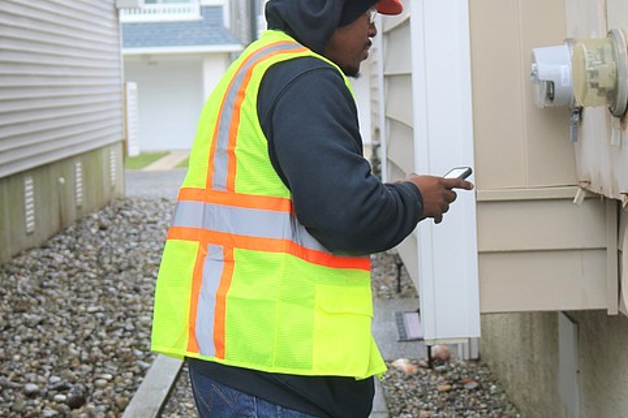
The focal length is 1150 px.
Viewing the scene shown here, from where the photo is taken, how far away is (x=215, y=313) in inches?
97.8

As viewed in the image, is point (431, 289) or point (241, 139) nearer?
point (241, 139)

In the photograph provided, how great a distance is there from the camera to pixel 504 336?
5.86 meters

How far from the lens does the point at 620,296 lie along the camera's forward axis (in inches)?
129

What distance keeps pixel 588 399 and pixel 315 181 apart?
212cm

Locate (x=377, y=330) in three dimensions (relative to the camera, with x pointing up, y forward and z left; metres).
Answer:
(-0.81, 7.73, -0.43)

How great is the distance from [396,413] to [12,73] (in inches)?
230

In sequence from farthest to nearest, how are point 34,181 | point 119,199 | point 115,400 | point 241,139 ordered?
point 119,199 → point 34,181 → point 115,400 → point 241,139

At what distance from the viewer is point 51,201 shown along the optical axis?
1183cm

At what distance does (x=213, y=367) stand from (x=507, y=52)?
1432 mm

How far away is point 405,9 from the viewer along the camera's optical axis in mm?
3652

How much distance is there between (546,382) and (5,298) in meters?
5.03

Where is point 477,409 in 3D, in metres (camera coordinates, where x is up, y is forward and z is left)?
(-1.02, 5.82, -0.83)

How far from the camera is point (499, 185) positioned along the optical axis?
3.38 metres

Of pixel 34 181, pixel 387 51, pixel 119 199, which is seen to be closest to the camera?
pixel 387 51

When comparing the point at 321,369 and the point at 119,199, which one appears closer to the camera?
the point at 321,369

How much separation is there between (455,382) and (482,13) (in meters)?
3.38

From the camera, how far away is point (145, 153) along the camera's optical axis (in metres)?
27.2

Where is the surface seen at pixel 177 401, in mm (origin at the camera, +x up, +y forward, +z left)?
(-1041, 6264, 735)

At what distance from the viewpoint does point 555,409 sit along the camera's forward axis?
4.65 metres

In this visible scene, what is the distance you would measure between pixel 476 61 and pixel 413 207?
105 cm

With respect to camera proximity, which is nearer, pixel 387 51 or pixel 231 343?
pixel 231 343

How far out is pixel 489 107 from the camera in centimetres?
338
